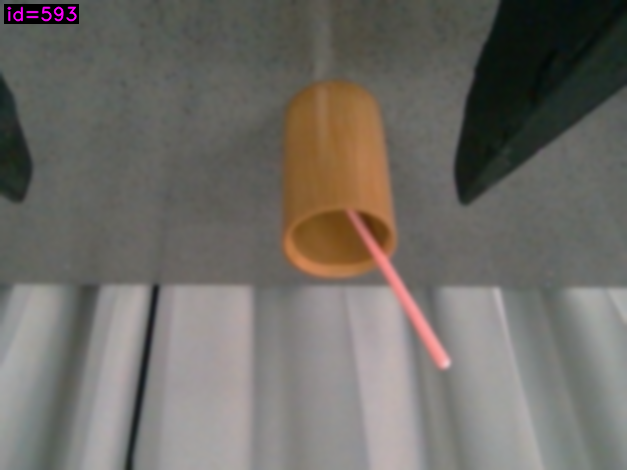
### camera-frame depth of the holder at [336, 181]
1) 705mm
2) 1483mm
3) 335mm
3) 335mm

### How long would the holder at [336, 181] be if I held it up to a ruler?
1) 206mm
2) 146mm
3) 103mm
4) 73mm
2) 146mm

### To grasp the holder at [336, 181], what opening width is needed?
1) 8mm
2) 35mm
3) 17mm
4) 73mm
4) 73mm

